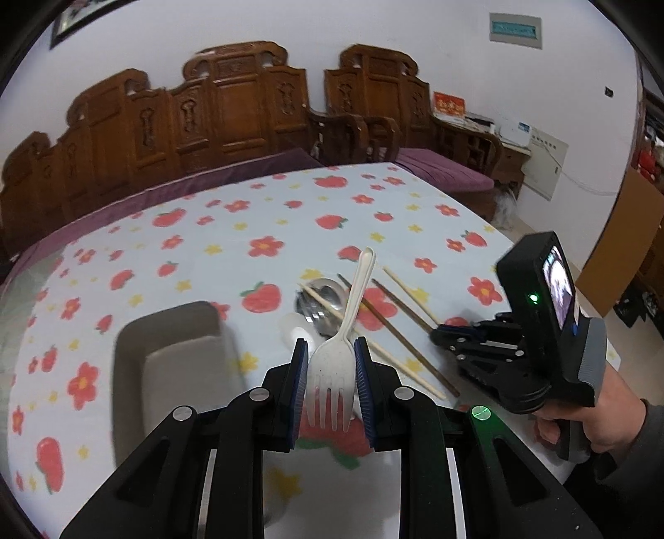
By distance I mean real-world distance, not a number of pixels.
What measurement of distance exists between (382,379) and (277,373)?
3.9 cm

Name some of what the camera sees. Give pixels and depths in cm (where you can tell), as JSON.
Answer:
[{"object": "white plastic fork", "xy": [344, 331]}, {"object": "cardboard box", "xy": [623, 245]}, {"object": "grey rectangular tray", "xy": [174, 365], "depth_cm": 22.5}]

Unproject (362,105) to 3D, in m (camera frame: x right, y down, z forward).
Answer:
(0.171, -0.974, 1.159)

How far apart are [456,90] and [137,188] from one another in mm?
2048

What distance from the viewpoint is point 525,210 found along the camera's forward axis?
1.379 meters

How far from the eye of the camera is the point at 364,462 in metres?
0.172

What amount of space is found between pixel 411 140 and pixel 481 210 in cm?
61.6

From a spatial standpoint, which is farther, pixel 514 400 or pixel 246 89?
pixel 246 89

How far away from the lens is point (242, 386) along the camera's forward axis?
0.701ft

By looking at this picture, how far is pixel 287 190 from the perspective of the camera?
1.773 ft

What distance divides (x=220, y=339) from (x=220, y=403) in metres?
0.073

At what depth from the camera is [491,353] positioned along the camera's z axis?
0.170 meters

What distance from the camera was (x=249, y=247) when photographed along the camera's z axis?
38.1 centimetres

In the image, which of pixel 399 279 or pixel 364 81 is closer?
pixel 399 279

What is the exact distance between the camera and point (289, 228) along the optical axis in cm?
42.1

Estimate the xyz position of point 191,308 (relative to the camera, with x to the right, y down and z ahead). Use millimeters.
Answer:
(-136, 26, 222)

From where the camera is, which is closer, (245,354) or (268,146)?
(245,354)

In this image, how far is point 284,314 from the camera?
0.288m
